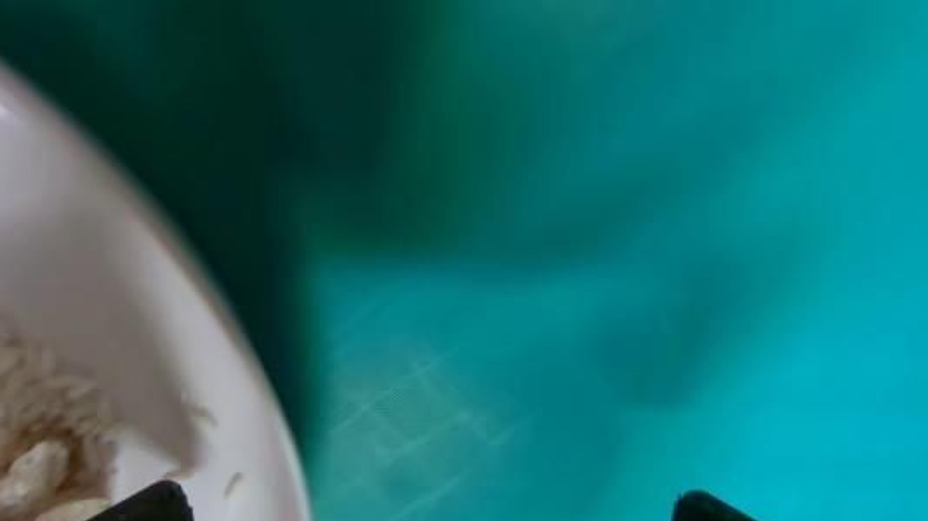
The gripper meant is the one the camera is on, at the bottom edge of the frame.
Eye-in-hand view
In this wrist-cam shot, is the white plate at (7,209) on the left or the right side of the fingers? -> left
